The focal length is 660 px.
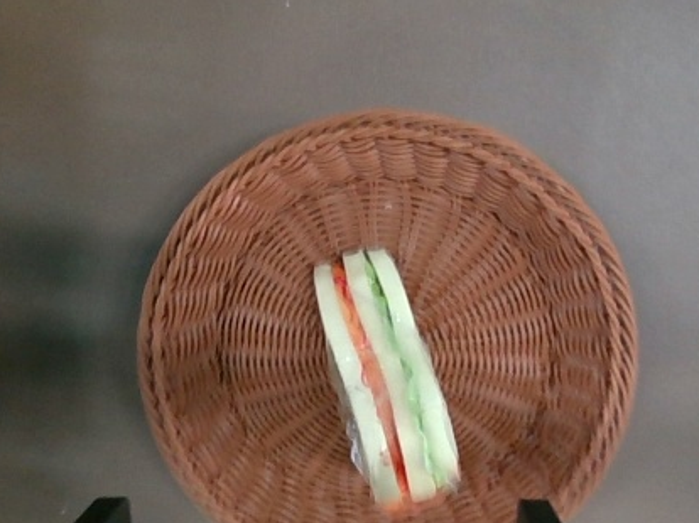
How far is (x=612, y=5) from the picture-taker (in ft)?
1.290

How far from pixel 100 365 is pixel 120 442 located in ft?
0.187

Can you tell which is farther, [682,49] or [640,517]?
[640,517]

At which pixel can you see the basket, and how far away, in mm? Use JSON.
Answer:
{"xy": [198, 390], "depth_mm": 417}

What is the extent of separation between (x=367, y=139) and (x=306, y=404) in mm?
176

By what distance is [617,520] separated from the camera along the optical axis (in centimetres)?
44.1

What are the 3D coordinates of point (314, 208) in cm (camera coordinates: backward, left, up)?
(-40.9, 2.1, 3.2)

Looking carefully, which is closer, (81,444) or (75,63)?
(75,63)

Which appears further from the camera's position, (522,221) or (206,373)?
(206,373)

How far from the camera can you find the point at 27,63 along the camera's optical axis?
16.50 inches

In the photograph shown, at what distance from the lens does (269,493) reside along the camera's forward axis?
425 millimetres

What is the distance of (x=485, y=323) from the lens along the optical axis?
0.407m

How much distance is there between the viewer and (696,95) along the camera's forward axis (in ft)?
1.304

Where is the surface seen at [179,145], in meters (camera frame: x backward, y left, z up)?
(-0.421, 0.106, 0.072)

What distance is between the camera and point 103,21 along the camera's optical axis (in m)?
0.413

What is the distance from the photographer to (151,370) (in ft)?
1.282

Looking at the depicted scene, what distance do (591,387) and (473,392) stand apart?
0.073 metres

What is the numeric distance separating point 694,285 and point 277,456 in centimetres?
29.7
